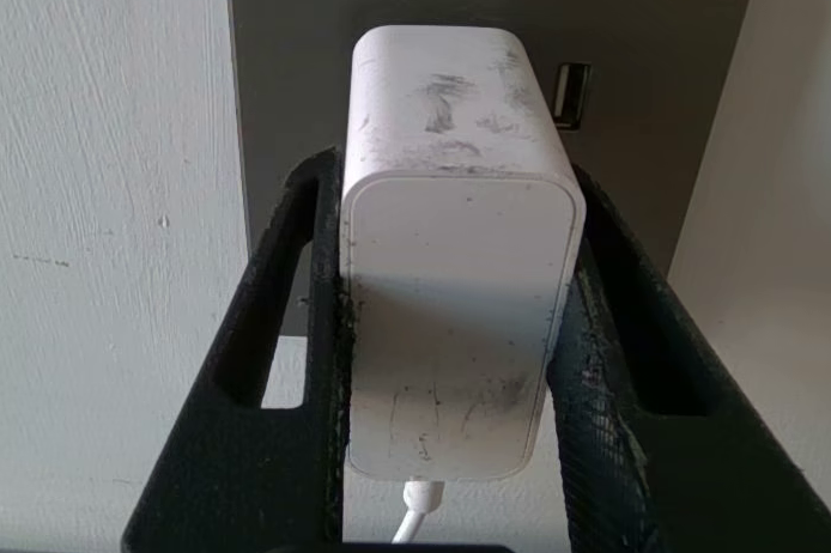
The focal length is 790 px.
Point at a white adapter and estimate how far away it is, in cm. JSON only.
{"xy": [463, 201], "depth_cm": 9.3}
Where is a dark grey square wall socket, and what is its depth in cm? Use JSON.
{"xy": [618, 6], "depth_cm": 13.6}
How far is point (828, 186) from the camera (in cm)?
16.6
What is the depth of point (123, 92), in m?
0.159
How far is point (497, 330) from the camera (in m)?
0.103
